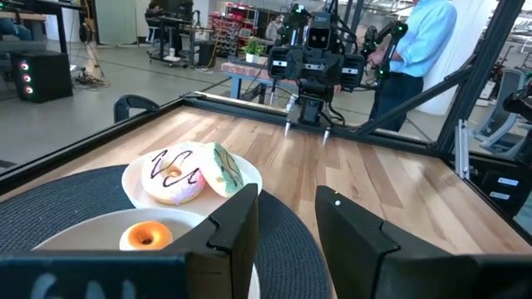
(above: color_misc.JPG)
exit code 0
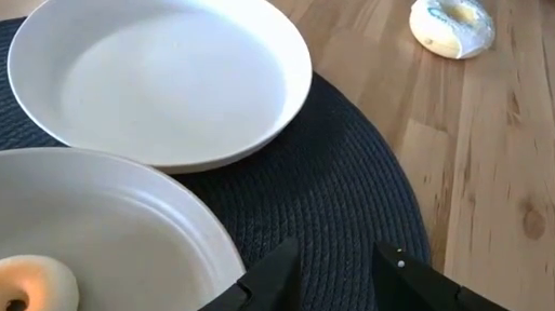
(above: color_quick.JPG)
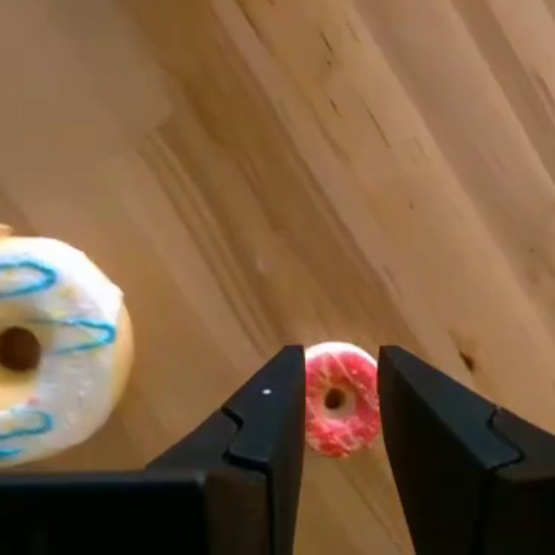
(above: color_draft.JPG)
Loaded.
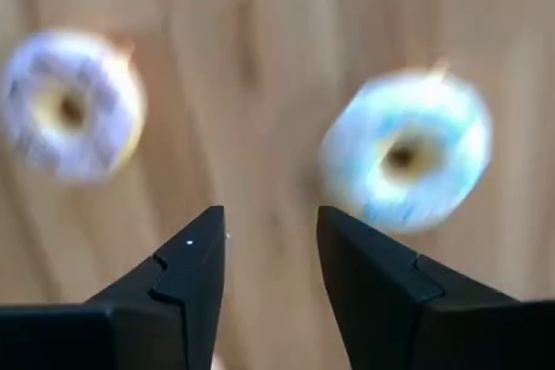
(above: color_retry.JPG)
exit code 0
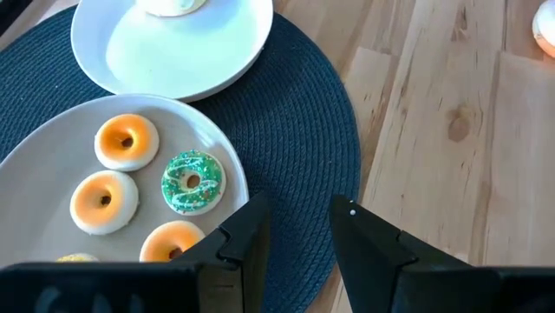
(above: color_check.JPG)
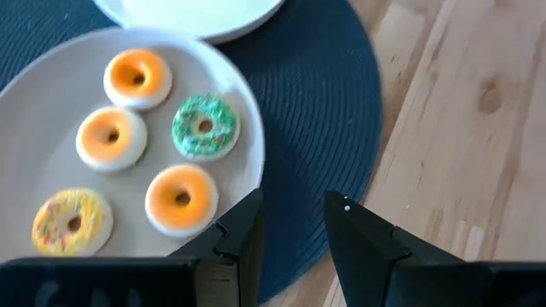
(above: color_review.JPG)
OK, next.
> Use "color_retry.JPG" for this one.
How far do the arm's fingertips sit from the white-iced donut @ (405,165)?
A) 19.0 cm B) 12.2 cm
B
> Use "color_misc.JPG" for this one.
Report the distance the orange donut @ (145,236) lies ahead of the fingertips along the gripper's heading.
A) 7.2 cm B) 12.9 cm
B
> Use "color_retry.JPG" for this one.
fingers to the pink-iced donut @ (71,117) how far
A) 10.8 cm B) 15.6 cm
B
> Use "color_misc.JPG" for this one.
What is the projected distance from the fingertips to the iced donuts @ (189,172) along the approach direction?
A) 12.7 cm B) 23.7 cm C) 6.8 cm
B
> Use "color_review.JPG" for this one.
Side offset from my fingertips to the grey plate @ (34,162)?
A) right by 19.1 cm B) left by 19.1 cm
B
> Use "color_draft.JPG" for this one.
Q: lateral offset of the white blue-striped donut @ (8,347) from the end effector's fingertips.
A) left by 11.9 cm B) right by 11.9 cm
A
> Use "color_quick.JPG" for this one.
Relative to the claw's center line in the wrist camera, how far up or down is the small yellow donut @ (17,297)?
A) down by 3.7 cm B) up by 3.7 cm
A
